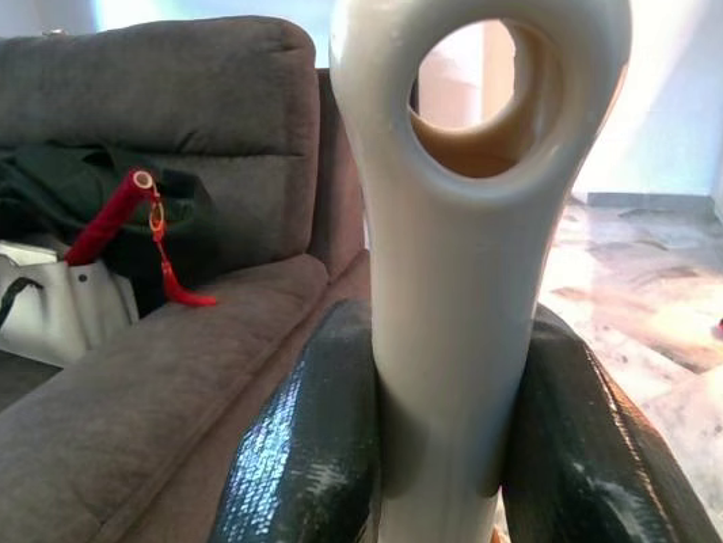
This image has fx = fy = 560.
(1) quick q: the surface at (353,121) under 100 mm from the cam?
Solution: Yes
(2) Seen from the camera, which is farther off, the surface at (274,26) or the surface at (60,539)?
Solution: The surface at (274,26)
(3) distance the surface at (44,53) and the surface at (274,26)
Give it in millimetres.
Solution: 447 mm
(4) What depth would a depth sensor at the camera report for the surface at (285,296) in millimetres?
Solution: 885 mm
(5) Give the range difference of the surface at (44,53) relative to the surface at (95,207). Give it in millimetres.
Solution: 201 mm
